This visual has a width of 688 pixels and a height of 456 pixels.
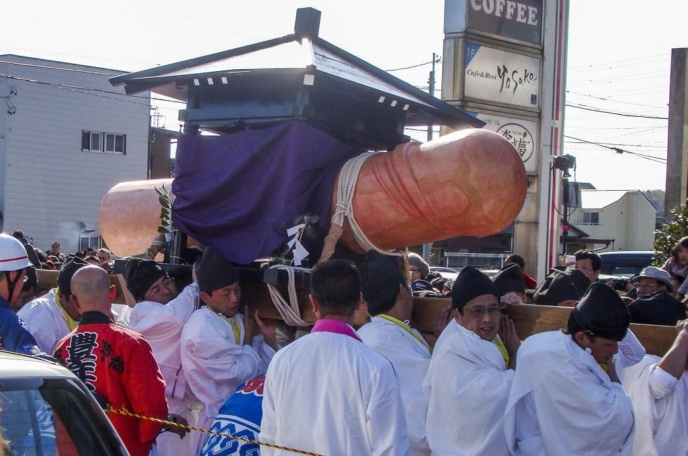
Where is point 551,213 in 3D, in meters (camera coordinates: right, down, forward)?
(3.33, -0.24, 11.81)

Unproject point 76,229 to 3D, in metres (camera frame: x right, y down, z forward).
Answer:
(-8.77, 0.04, 24.20)

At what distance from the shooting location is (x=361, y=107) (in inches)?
185

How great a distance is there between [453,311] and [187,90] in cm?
243

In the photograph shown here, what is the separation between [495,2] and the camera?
37.5 ft

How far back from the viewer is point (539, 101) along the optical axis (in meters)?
11.8

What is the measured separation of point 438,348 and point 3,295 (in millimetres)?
2379

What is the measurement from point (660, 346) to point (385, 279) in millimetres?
1347

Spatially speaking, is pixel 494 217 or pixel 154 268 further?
pixel 154 268

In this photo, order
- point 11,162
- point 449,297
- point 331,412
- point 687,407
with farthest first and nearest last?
point 11,162
point 449,297
point 687,407
point 331,412

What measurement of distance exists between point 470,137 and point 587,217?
45.8 m

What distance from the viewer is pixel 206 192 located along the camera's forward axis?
4.65m

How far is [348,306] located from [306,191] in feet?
4.80

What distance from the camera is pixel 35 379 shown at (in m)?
2.46

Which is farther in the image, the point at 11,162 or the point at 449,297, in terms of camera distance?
the point at 11,162

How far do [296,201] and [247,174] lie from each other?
501 millimetres

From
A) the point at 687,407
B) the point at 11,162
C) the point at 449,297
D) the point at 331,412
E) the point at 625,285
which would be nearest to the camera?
the point at 331,412

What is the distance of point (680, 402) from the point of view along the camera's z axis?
3.66 metres

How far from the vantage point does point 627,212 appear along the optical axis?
47125 millimetres

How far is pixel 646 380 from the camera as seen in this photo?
3621 millimetres

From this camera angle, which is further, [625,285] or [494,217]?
[625,285]

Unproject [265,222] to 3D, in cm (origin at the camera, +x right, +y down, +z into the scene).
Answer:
(-47, -3, 443)

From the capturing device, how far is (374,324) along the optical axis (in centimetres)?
372
